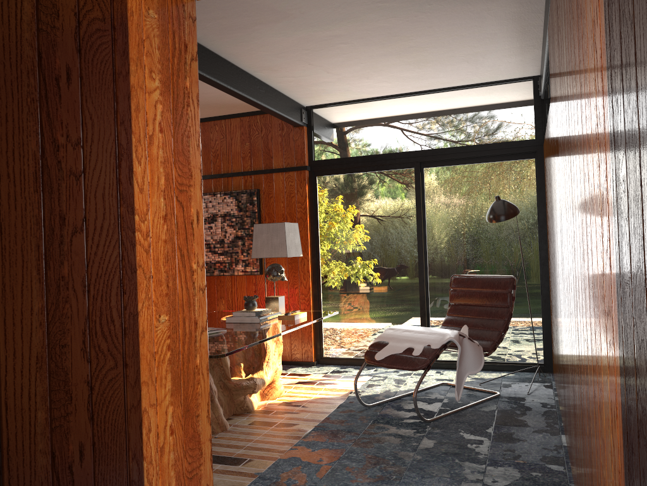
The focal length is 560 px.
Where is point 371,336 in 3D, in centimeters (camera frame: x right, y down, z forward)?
(46, 90, 541)

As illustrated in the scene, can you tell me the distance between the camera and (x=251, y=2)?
10.6 ft

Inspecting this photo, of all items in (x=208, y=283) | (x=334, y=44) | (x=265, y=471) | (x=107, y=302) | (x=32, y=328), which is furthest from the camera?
(x=208, y=283)

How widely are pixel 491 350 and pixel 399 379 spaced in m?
1.01

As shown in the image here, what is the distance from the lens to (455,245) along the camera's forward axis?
5170 mm

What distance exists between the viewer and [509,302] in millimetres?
4305

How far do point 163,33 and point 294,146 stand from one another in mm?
3996

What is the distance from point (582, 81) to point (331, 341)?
432 centimetres

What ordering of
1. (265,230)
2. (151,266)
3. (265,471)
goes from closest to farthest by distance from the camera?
(151,266) < (265,471) < (265,230)

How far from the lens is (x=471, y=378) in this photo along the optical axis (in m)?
4.75

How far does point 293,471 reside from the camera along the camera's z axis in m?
2.91

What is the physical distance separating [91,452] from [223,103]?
4.50 m

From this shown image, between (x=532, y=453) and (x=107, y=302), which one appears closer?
(x=107, y=302)

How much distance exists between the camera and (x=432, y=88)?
516cm

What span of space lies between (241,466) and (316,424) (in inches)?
30.4

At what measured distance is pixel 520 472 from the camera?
279cm

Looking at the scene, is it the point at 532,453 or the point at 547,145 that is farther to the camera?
the point at 547,145

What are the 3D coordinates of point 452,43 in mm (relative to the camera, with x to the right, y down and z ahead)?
(924, -1425, 4007)

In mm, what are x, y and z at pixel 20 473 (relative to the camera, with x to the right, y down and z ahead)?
(-599, 454, 1107)

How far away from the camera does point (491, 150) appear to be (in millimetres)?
4998

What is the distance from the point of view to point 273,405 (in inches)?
164

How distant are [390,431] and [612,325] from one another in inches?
100

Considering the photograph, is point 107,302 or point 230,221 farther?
point 230,221
